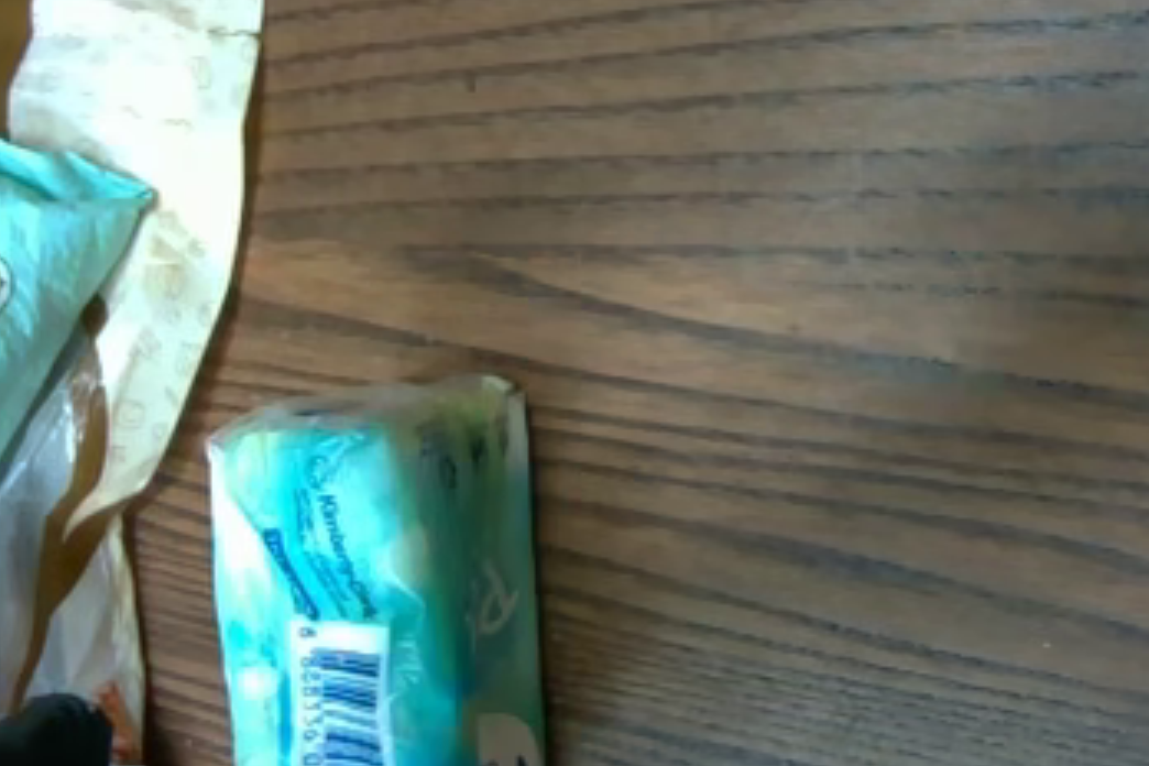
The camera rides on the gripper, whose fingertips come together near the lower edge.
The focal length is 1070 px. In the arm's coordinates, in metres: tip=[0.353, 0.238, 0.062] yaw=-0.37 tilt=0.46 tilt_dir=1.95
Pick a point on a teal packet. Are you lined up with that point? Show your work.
Teal packet: pixel (368, 483)
Where the gripper would land: (826, 556)
Gap right in the picture ≈ -0.047 m
Gap up in the picture ≈ 0.017 m
Picture right, in the arm's axes = (cos(yaw), sin(yaw)) = (cos(-0.37), sin(-0.37)) = (0.932, -0.362)
Picture up, in the arm's axes = (-sin(yaw), cos(yaw)) = (0.362, 0.932)
Move = gap right × picture right + gap up × picture up = -0.047 × (0.932, -0.362) + 0.017 × (0.362, 0.932) = (-0.038, 0.033) m
Goal = tip + move = (0.353, 0.238) + (-0.038, 0.033) = (0.315, 0.271) m
Distance to move = √((-0.038)² + 0.033²) = 0.050 m
Lined up (within 0.02 m)? 0.050 ≥ 0.02, so no
